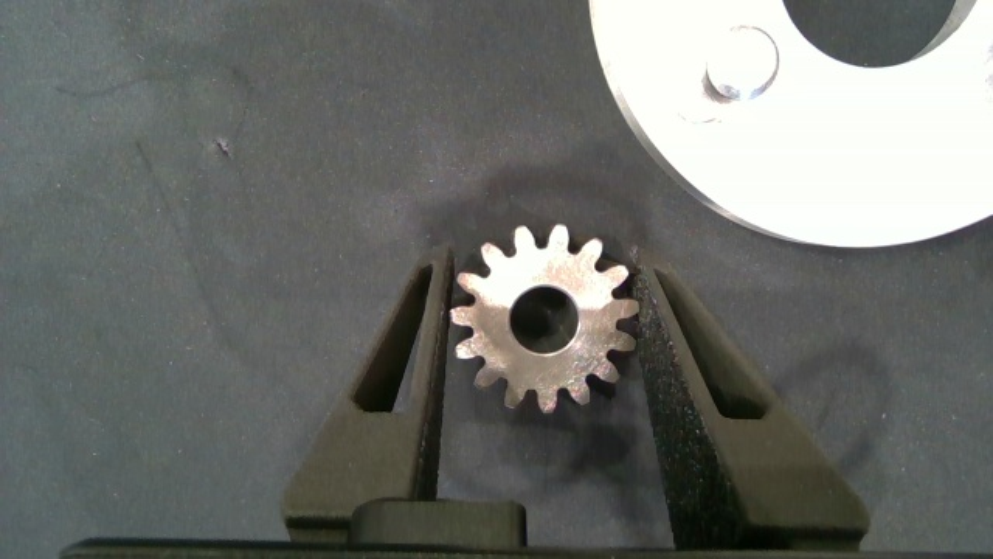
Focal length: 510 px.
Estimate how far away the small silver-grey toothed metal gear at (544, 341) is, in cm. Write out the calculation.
Real size ~ 3.8 cm
Edges: (544, 249), (544, 410)
Apparent size = 410 - 249 = 161 px
Depth = focal length * real size / apparent size = 510 * 3.8 / 161 = 12.0 cm
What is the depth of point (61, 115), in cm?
12.6
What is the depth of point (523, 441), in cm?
13.8
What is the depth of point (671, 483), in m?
0.093
